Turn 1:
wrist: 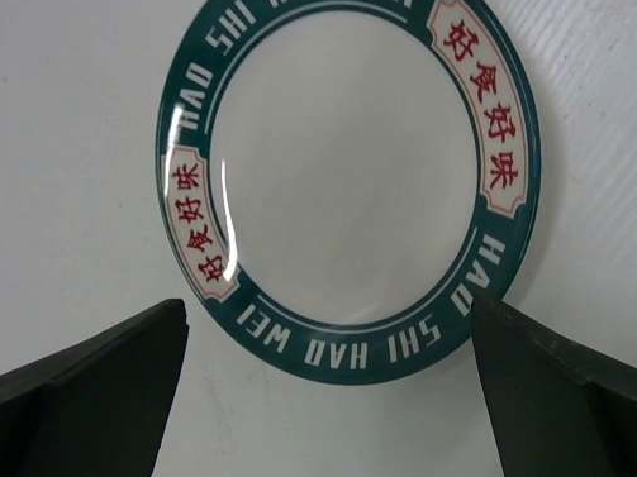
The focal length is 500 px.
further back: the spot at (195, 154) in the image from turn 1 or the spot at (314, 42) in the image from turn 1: the spot at (195, 154) in the image from turn 1
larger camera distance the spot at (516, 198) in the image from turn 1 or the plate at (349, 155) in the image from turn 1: the plate at (349, 155) in the image from turn 1
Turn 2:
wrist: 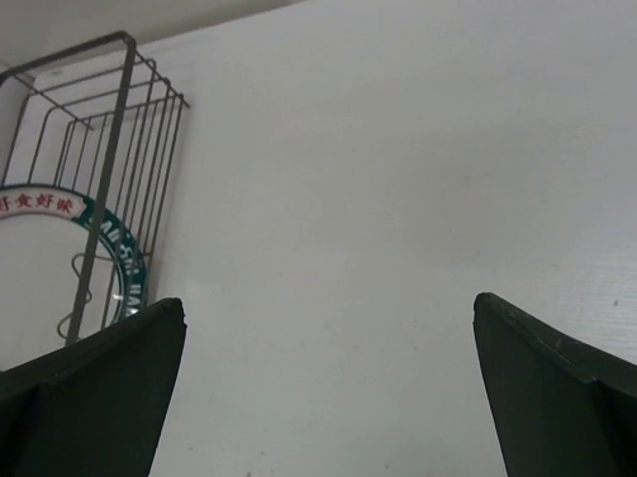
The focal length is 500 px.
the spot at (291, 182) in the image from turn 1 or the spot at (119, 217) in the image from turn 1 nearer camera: the spot at (291, 182) in the image from turn 1
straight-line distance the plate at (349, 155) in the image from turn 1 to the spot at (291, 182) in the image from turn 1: 4 cm
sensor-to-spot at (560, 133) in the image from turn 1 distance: 19 cm
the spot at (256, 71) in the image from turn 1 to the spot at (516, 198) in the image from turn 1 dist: 14 cm
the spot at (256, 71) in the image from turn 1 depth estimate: 25 cm
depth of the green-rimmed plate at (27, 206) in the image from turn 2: 48 cm
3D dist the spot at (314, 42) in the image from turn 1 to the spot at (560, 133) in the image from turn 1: 12 cm
